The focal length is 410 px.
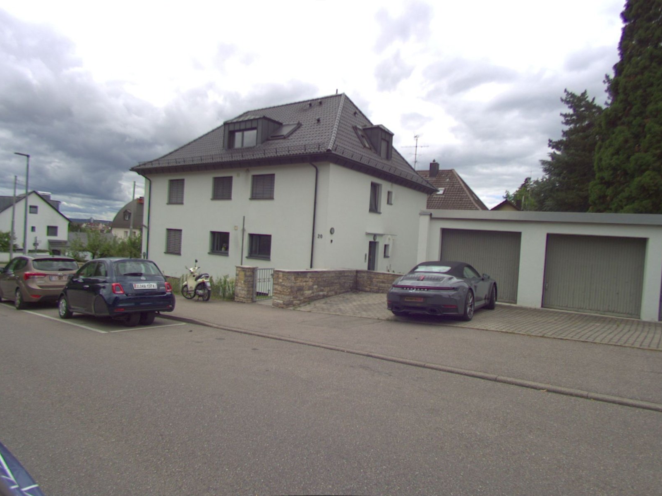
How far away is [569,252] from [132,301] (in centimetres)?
1157

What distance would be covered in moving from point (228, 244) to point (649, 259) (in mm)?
16438

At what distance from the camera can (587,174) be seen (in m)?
35.8

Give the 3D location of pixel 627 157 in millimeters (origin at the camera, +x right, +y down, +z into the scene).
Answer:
(18684, -5586, 26422)

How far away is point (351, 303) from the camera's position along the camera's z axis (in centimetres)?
1285

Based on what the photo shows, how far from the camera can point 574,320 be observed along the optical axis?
33.5 feet

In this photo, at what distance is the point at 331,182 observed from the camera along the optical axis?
17.3 metres

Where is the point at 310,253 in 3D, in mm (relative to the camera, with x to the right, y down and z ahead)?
(-879, 237, 17652)

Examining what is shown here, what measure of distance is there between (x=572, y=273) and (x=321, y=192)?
31.3ft

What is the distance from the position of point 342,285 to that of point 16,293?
9742 millimetres

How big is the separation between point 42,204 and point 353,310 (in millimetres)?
56608

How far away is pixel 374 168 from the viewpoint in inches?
754

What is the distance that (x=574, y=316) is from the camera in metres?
10.8

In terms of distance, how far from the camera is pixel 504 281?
41.9 feet

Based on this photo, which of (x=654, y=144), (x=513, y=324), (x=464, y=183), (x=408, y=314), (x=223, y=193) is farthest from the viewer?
(x=464, y=183)

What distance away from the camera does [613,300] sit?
11.5 metres

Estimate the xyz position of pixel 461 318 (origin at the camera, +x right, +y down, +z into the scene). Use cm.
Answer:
(285, 150, 913)

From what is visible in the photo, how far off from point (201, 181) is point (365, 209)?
9002 mm

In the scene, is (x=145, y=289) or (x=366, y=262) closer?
(x=145, y=289)

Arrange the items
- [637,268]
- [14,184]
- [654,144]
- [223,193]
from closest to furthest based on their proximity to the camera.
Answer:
1. [637,268]
2. [223,193]
3. [654,144]
4. [14,184]

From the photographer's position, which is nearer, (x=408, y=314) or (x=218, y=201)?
(x=408, y=314)

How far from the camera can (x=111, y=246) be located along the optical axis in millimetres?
32470

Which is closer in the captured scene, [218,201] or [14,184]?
[218,201]
